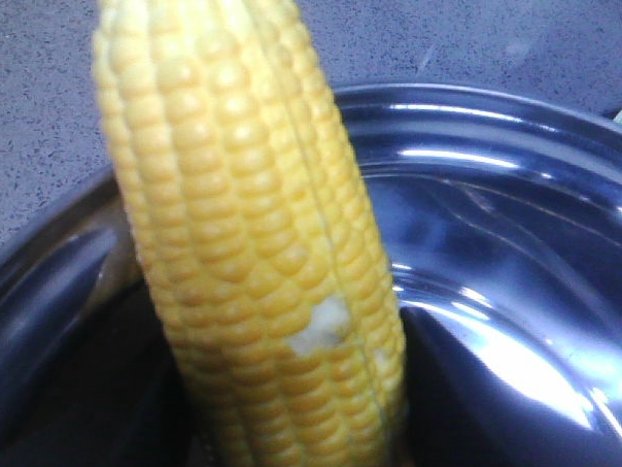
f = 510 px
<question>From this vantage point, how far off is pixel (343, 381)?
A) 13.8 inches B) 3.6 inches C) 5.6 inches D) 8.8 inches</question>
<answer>B) 3.6 inches</answer>
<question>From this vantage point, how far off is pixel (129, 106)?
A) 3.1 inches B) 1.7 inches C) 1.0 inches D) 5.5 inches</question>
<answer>A) 3.1 inches</answer>
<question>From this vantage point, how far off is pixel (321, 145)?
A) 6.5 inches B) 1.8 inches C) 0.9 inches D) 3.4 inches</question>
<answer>D) 3.4 inches</answer>
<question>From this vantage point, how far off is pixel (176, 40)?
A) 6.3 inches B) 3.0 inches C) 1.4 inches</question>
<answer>B) 3.0 inches</answer>
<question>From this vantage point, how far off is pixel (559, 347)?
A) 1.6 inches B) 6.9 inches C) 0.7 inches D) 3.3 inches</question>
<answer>B) 6.9 inches</answer>
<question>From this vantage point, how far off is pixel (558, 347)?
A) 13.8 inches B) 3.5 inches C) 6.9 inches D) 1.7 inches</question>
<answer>C) 6.9 inches</answer>
